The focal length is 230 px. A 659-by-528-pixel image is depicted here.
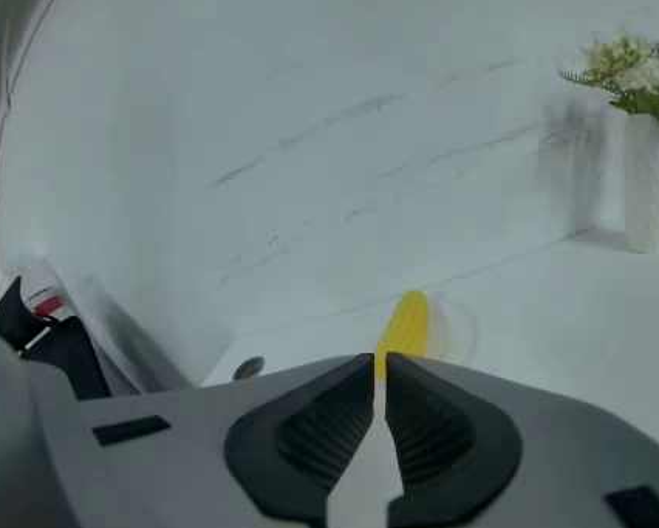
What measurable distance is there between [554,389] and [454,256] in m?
0.257

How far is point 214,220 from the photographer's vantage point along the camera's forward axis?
0.437m

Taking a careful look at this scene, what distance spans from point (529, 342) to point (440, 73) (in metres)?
0.382

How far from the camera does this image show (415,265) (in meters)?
0.386

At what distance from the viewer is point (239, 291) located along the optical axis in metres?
0.500

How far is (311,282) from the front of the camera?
17.59 inches

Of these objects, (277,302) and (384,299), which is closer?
(384,299)

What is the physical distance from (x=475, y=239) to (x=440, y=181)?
0.388 ft

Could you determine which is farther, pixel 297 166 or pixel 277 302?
pixel 277 302

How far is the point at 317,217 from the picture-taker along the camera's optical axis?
1.271 ft

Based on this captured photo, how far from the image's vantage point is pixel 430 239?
0.359 meters

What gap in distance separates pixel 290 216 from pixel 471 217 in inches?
11.96

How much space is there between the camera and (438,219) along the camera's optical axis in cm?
34.2

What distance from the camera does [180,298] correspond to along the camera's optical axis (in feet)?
1.824

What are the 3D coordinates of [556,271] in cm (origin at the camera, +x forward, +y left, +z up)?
(25.9, -34.5, -2.1)

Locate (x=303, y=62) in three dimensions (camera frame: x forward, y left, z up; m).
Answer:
(0.284, 0.052, 0.299)

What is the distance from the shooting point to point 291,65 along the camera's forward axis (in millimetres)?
290

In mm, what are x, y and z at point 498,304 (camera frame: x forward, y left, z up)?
(279, -238, -64)

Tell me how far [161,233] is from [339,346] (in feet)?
1.469

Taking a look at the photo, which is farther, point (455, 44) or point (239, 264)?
point (239, 264)

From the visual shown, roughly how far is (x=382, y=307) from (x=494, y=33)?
49.4cm
